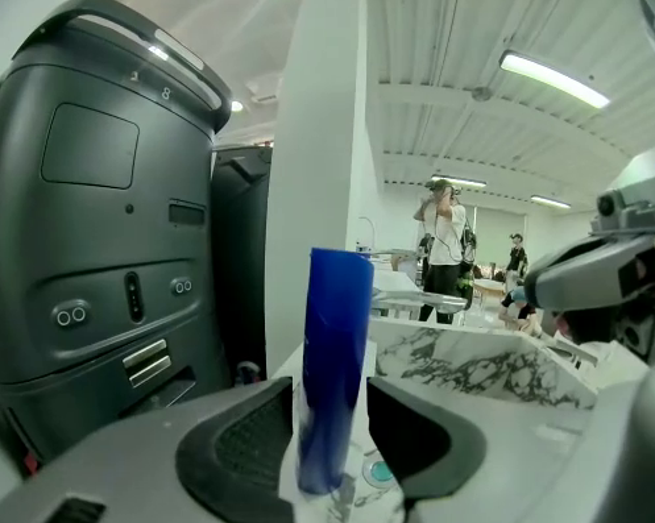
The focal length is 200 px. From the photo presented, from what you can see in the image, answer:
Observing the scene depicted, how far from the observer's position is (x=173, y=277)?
1.185ft

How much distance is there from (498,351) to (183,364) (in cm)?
70.5

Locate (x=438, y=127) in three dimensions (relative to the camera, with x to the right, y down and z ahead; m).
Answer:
(1.680, -2.106, 2.562)

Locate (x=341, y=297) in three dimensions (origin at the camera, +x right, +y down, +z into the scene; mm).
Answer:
(7, 17, 92)

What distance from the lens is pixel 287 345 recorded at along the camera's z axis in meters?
0.59

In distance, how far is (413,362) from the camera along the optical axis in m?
0.36

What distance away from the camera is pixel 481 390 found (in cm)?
31.9

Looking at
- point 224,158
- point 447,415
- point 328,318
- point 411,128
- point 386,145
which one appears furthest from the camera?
point 386,145

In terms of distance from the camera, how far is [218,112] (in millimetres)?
425

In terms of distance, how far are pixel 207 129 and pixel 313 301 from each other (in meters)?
0.57

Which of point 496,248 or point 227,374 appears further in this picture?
point 496,248

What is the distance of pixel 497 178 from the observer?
3.31 meters

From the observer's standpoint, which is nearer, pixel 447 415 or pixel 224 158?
pixel 447 415

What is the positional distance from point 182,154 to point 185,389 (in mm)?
550

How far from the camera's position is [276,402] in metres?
0.08

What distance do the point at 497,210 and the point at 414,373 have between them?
526.5 centimetres

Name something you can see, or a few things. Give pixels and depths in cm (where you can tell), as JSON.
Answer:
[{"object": "large dark grey machine", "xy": [102, 249]}, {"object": "upright blue-topped plastic bottle", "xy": [338, 341], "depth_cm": 9.1}]

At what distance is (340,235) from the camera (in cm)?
51.3
